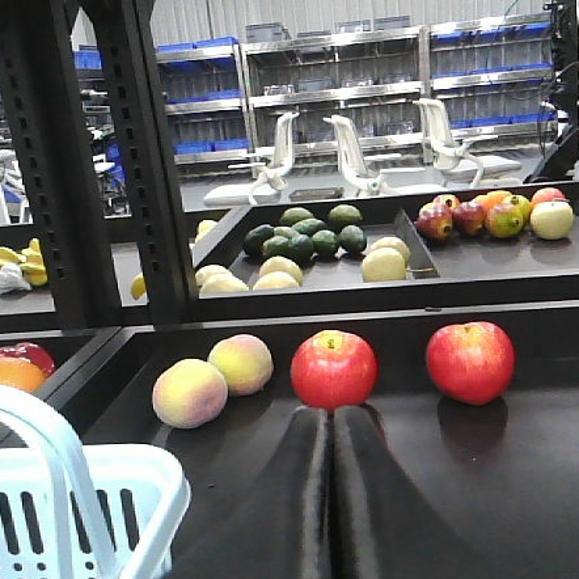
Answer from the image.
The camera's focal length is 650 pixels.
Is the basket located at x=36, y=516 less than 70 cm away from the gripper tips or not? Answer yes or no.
Yes.
